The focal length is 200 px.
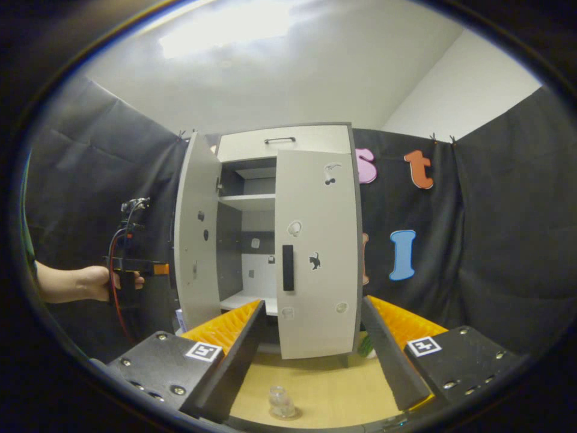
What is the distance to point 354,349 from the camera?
489 mm

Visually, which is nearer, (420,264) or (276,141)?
(276,141)

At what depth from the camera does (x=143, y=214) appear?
76.9 centimetres

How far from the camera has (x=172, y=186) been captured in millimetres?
840

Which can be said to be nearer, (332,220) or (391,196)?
(332,220)

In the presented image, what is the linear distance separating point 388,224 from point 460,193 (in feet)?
2.056

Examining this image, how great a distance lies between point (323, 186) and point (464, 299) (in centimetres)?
112.7

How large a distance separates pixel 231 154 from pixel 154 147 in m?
0.431

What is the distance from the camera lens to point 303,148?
2.342 ft

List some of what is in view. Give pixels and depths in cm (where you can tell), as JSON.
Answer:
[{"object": "grey cabinet", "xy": [284, 139], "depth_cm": 73.6}, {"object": "wooden table", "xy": [333, 385]}, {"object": "small clear bottle", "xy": [282, 402]}, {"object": "cabinet floor", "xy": [242, 300]}, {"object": "shelf", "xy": [250, 201], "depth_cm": 79.6}]

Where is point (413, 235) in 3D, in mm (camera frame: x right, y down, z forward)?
(679, 115, 890)

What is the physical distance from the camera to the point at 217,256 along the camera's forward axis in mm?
713

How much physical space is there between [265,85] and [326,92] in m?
0.695

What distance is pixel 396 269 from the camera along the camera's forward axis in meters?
0.870

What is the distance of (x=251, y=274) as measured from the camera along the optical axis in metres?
0.950

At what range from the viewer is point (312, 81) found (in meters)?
1.575

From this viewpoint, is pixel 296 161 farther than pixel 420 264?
No

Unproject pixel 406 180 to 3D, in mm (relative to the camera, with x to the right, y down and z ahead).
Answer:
(672, -242, 952)
